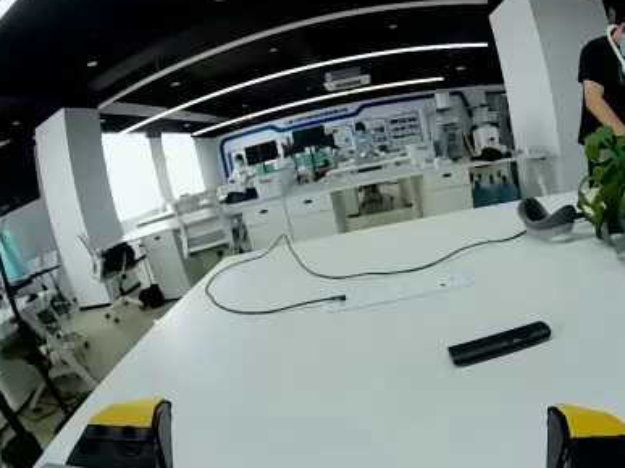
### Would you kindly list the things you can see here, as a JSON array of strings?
["white table", "black cable", "slim black object", "flat white strip", "dark grey curved object", "green plant", "people", "desks", "chairs", "monitors", "white pillars", "ceiling lights", "gripper fingers with yellow tops"]

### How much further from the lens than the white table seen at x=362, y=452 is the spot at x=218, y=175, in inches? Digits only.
199.7

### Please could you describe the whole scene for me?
A white table fills the foreground, with a black cable winding across it near a flat white strip and a slim black object, and two gripper fingers with yellow tops show at the bottom edge. Behind it is a large room with white desks, chairs, monitors and a few people. Long white lights run across the dark ceiling, and daylight comes through the windows on the left.

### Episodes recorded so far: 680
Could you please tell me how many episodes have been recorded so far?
So far, 680 episodes have been recorded.

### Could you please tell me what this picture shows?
It shows a white table in a bright office or lab space, with a black cable, a slim black object and a green plant on it, and desks and people in the background.

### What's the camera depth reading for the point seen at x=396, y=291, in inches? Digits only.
26.0

